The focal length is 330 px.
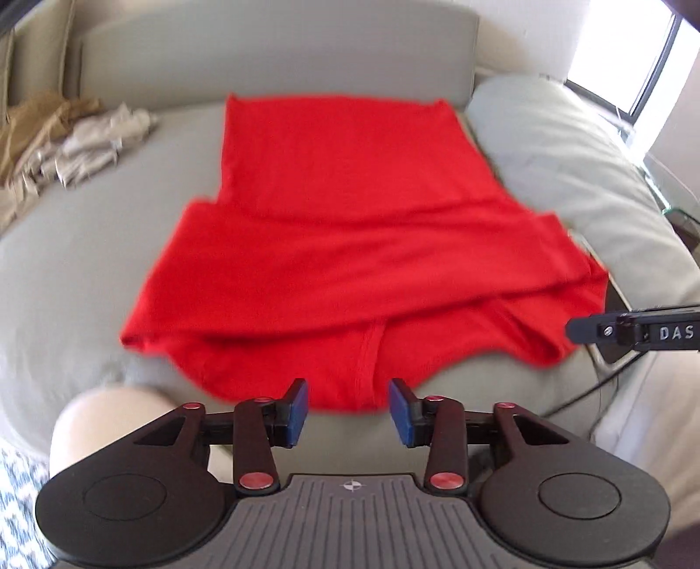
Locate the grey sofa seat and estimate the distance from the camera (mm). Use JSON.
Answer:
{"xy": [88, 245], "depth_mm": 211}

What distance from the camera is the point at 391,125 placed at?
337mm

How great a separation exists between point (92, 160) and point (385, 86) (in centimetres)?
40.8

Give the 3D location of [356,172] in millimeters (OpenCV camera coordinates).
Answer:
(3, -126, 285)

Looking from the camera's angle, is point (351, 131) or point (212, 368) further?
point (351, 131)

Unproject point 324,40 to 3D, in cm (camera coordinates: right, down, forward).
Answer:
(-5.1, -46.6, 42.4)

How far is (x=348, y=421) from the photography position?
7.45 inches

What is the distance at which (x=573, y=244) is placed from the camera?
0.891ft

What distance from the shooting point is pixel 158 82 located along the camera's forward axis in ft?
1.159

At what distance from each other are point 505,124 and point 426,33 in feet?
0.830

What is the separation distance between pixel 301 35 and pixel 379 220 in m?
0.448

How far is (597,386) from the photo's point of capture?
0.225m

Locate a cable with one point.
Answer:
(584, 395)

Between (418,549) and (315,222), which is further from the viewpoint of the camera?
(315,222)

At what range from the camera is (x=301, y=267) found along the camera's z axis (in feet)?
0.729

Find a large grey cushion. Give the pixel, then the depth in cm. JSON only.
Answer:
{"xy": [569, 175], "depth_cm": 31.0}

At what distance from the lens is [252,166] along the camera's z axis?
275 millimetres

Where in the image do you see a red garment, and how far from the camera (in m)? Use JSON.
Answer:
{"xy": [350, 237], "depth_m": 0.238}

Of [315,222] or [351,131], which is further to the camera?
[351,131]

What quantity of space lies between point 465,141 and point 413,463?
360mm

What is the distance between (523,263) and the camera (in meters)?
0.262
